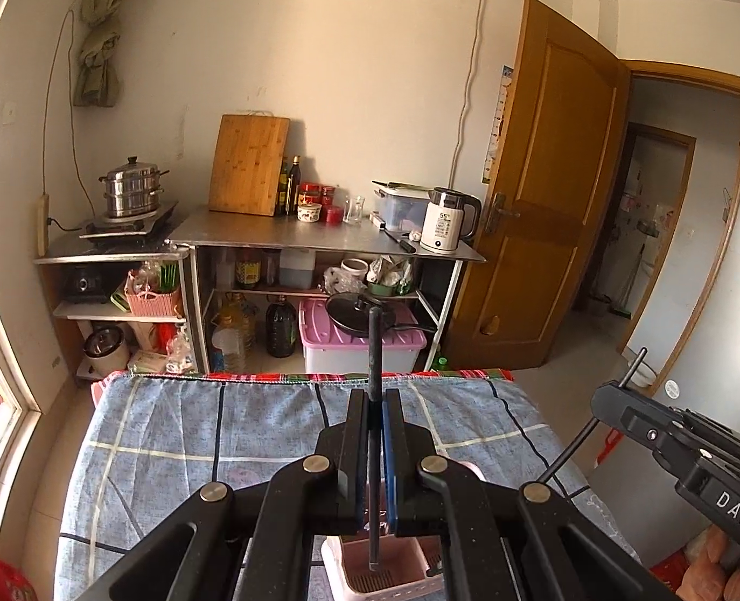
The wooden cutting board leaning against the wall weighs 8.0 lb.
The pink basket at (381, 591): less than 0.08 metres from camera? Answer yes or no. No
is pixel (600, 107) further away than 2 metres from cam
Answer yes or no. No
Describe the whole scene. A black gripper reaches over a cloth-covered table, holding a dark, thin rod above a pink basket. Behind it, metal counters against a pale wall hold a steamer pot, a wooden board, bottles, jars and an electric kettle, with more kitchen items on the shelves below. A brown wooden door stands open on the right.
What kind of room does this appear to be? A home kitchen
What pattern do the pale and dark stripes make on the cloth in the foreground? A plaid or large check pattern
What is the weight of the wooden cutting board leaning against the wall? 8.0 lb
